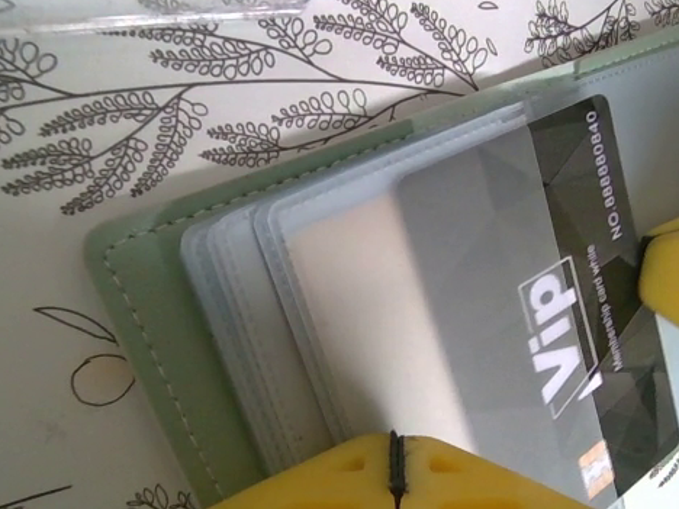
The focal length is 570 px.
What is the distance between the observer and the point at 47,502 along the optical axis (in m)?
0.084

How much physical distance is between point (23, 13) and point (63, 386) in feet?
0.169

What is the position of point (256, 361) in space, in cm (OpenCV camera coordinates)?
(-1.3, 1.7, 8.9)

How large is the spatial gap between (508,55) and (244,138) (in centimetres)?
5.9

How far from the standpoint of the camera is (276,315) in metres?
0.089

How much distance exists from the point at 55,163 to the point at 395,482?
0.063m

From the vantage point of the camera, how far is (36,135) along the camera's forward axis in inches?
3.16

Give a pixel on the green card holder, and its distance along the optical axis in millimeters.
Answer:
(150,345), 88 millimeters

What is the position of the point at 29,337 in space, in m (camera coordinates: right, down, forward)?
(-0.043, 0.012, 0.082)

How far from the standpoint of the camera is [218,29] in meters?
0.089

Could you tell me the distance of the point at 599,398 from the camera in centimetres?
11.6

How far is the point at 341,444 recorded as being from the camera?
8.6cm

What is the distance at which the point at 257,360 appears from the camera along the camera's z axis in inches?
3.50

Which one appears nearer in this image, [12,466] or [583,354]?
[12,466]

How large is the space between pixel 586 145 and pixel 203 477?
0.312 ft

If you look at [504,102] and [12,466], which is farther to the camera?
[504,102]

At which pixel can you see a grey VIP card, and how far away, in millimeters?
(569, 329), 110 millimeters

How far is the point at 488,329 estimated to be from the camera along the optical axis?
10.2cm

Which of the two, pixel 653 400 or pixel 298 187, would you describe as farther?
pixel 653 400
